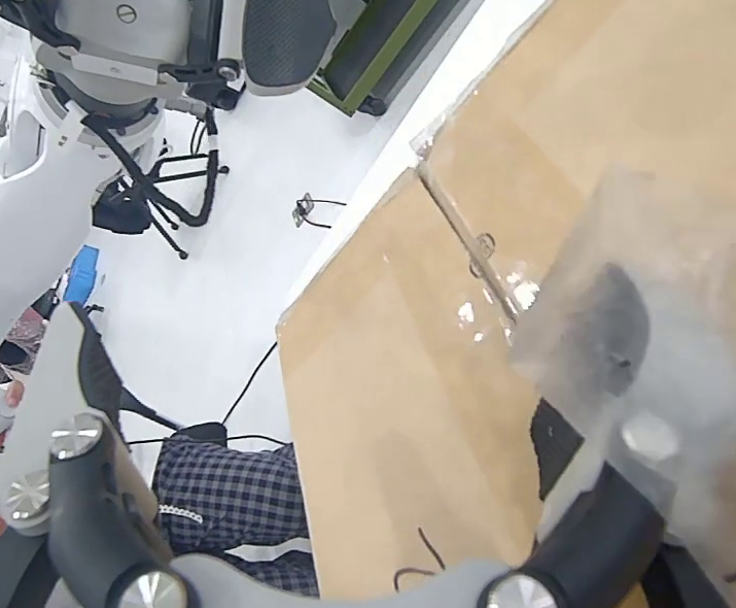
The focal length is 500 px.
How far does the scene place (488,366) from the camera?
152mm

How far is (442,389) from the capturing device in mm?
163

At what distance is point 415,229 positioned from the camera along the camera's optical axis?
19.3 centimetres

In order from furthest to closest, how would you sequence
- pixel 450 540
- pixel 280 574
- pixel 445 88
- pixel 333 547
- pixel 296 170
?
1. pixel 296 170
2. pixel 280 574
3. pixel 445 88
4. pixel 333 547
5. pixel 450 540

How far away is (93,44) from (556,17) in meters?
0.194

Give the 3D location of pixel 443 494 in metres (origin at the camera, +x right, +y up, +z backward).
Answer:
(0.022, -0.057, -0.152)

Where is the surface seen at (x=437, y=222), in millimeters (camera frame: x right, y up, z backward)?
(25, 31, -183)

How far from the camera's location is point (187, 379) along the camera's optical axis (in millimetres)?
2153

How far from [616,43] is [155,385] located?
256.8 centimetres

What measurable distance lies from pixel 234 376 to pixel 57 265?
1548 millimetres

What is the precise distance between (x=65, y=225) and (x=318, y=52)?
0.785 ft

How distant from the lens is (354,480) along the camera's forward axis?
0.603 feet

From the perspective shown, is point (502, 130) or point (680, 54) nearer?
point (680, 54)

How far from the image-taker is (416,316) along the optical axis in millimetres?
182

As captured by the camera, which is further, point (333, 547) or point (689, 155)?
point (333, 547)

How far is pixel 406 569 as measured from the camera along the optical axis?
0.509ft

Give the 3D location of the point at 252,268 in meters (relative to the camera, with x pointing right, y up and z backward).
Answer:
(-0.478, 0.150, -2.001)

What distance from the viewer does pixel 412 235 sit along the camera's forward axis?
19.4cm

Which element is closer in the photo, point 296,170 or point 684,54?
point 684,54

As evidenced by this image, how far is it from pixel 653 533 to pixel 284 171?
2.103m

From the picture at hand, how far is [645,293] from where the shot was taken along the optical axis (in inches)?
3.29

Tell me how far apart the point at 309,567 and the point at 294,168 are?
5.047 ft

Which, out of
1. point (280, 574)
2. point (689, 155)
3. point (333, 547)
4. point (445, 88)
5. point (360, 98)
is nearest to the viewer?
point (689, 155)
